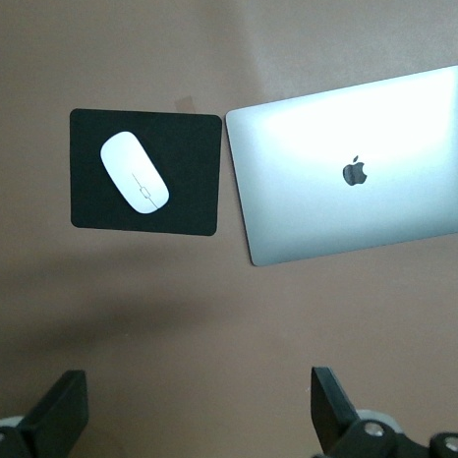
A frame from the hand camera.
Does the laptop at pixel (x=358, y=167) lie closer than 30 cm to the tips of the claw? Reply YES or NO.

NO

